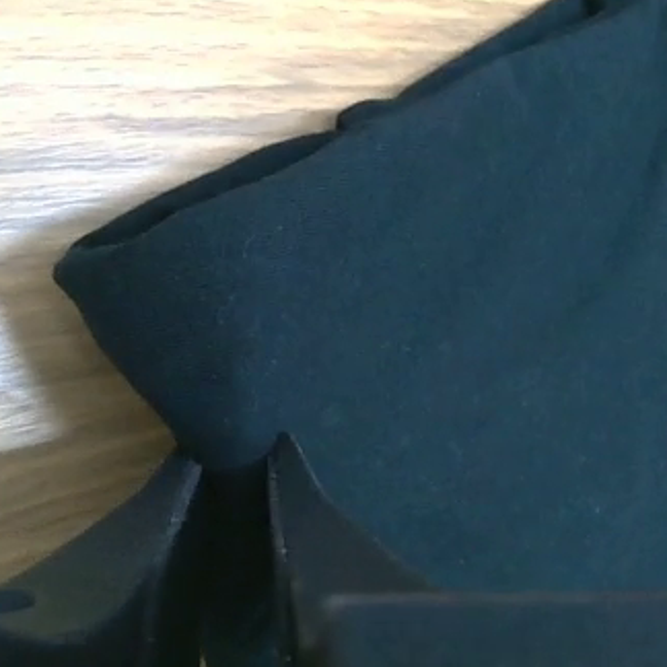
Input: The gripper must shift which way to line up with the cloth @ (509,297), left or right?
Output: right
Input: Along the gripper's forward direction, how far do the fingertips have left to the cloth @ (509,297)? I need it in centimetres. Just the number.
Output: 6.0
